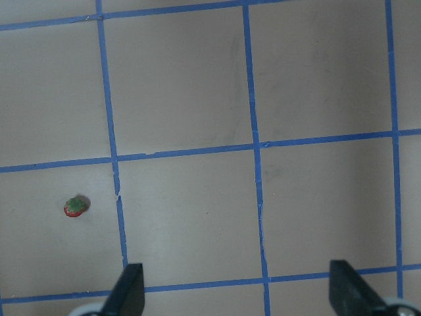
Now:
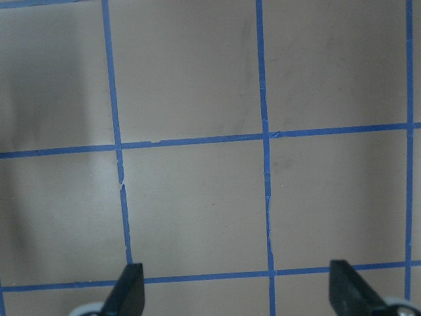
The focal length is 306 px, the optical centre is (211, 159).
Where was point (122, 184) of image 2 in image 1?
[118, 195]
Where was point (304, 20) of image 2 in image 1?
[289, 35]
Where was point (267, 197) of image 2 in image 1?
[259, 205]
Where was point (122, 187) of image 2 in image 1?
[118, 199]
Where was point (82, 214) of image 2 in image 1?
[80, 226]
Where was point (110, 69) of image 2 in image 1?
[106, 85]
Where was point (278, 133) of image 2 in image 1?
[268, 143]
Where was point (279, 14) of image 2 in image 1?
[266, 30]
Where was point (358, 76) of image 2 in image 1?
[343, 86]
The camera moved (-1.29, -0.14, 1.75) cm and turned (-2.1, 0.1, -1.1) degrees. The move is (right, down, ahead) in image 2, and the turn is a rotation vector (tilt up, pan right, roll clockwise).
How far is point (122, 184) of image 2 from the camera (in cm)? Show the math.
Same point in image 1: (118, 195)
Lens distortion: small
Without the rotation = (118, 195) rotated by (2.1, -0.1, 1.1) degrees = (117, 182)
Disparity in x = 117 − 122 = -5 px, too small to triangulate
Depth by eye ≈ 51.1 cm
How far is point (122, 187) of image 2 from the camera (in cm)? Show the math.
Same point in image 1: (118, 199)
Lens distortion: small
Without the rotation = (118, 199) rotated by (2.1, -0.1, 1.1) degrees = (117, 186)
Disparity in x = 117 − 122 = -5 px, too small to triangulate
Depth by eye ≈ 51.2 cm
